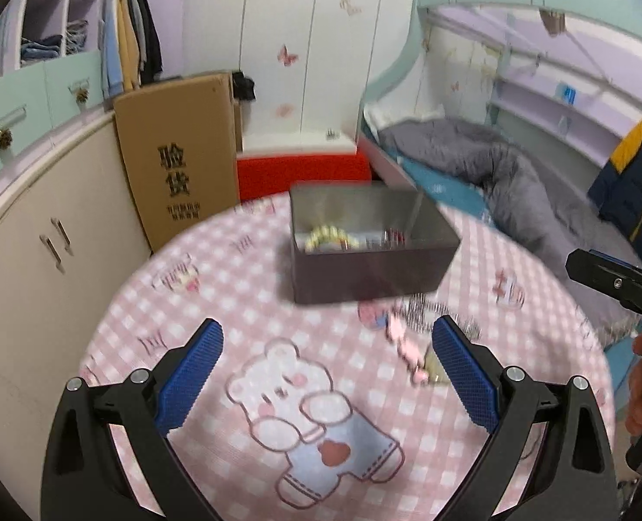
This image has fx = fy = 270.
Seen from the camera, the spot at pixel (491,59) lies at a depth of 1.31m.
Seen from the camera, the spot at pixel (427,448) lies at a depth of 0.14m.
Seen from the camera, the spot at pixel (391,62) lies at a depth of 1.32m.
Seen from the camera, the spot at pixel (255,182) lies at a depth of 1.36m.
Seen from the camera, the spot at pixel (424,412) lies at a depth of 0.17m.
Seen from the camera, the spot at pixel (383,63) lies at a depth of 1.33m.
